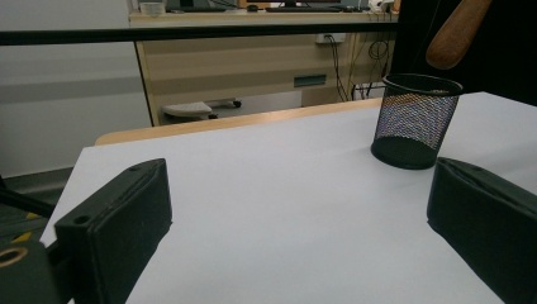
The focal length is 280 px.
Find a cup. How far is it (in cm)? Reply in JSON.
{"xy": [419, 99], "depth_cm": 29.8}
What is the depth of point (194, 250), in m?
0.23
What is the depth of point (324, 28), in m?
1.21
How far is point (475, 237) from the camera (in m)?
0.08
